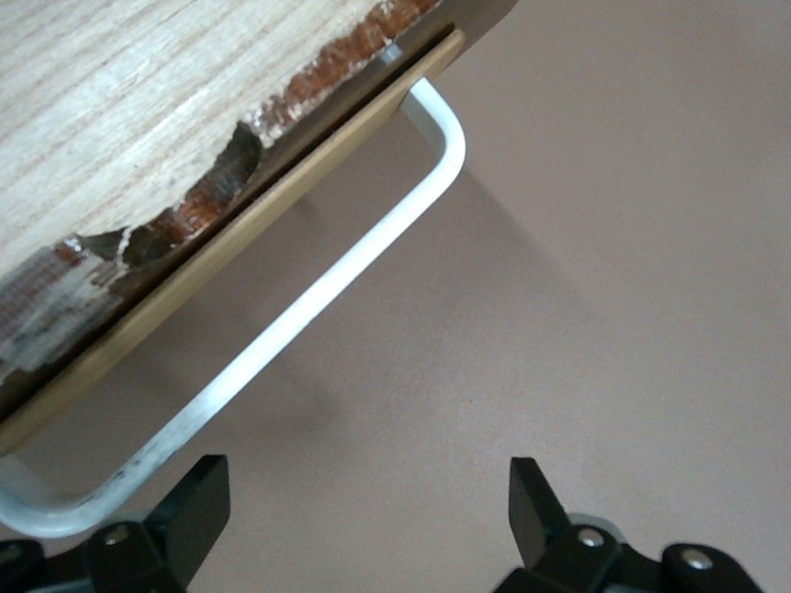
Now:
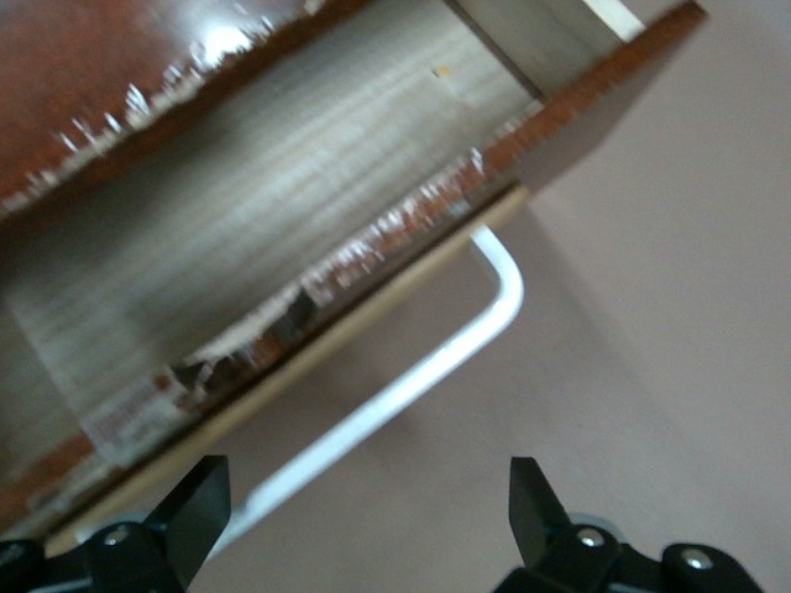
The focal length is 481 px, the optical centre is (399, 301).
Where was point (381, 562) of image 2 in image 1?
hidden
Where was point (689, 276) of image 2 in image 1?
[506, 73]
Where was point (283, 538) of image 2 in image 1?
[110, 375]
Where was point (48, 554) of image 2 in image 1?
on the gripper
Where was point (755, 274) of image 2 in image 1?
[563, 71]
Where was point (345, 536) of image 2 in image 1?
[183, 362]
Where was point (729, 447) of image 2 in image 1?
[550, 227]
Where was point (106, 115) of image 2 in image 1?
out of view
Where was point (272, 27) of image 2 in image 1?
out of view
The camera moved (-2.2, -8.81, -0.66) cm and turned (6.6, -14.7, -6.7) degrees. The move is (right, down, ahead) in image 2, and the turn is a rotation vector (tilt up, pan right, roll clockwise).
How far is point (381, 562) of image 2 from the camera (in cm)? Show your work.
In image 1: hidden, so can't triangulate
Depth ≈ 28.6 cm
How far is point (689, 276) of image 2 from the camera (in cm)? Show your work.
In image 1: (506, 73)
Lens distortion: small
Without the rotation = (506, 73) rotated by (-6.6, 14.7, 6.7) degrees = (663, 140)
Shift in y = 140 − 276 = -136 px
Pixels from centre = 140 − 301 = -161 px
Depth = (focal length × move down − pixels from centre × move ahead) ÷ shift = (481 × (-8.81) − (-161) × (-0.66)) ÷ (-136) = (-4237.61 − 106.26) ÷ (-136) = -4343.87 ÷ (-136) = 31.9 cm
